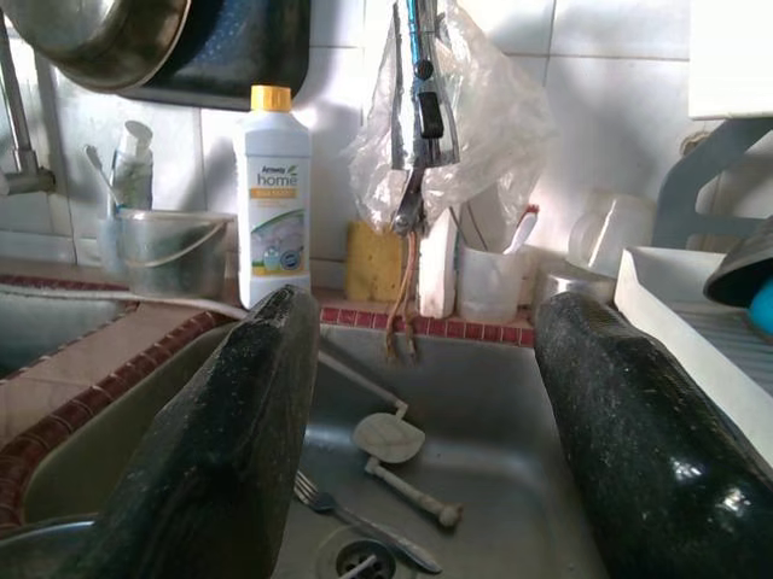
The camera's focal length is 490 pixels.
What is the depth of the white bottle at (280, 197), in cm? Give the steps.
Actual size ~ 7.2 cm
Opposite edges: (238, 197), (309, 197)
Size in pixels = 309 - 238 = 71 px
Distance = focal length * actual size / size in pixels = 490 * 7.2 / 71 = 49.7 cm
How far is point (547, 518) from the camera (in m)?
0.466
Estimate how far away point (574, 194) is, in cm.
54.9
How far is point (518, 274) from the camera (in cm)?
52.5
